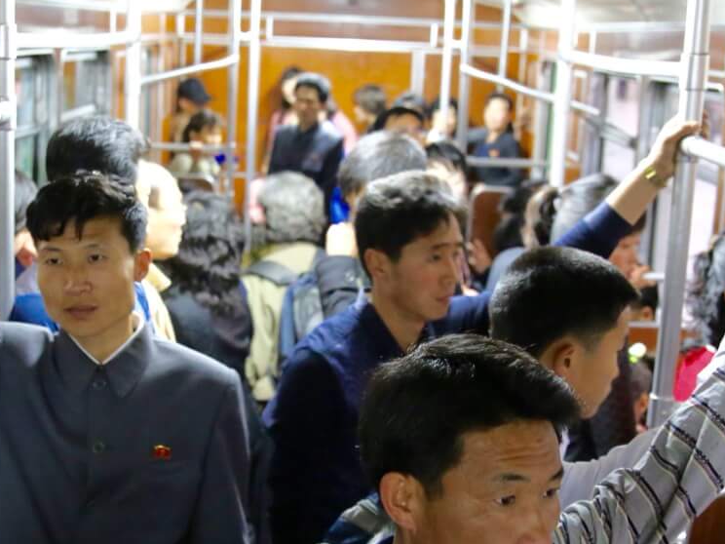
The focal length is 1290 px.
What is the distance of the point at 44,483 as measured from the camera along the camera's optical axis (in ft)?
8.41

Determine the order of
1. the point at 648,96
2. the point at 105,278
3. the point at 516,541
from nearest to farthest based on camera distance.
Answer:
1. the point at 516,541
2. the point at 105,278
3. the point at 648,96

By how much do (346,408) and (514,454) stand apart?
4.65ft

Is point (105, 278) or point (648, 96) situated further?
point (648, 96)

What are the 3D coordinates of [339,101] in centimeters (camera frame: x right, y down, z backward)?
(-30, -208, -1621)

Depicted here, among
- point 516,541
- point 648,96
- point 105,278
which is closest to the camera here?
point 516,541

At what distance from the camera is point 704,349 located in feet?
14.2

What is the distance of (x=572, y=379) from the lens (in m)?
2.54

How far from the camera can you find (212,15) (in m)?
12.1

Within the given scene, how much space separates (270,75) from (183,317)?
10.8 meters

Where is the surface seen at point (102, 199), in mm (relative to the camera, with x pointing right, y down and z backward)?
(-511, -141, -2525)

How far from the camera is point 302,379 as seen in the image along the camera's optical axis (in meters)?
3.04

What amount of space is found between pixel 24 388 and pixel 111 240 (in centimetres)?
35

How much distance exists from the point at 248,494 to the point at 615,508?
1.01 meters

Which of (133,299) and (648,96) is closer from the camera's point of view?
(133,299)

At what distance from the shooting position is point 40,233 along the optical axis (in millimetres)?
2532

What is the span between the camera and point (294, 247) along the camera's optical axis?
601 cm

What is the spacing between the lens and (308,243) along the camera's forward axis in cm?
609

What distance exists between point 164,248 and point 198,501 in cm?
187

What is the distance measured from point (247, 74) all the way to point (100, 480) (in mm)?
13072

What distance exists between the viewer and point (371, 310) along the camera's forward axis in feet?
10.1

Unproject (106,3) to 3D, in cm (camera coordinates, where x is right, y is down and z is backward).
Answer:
(-197, -204, -997)
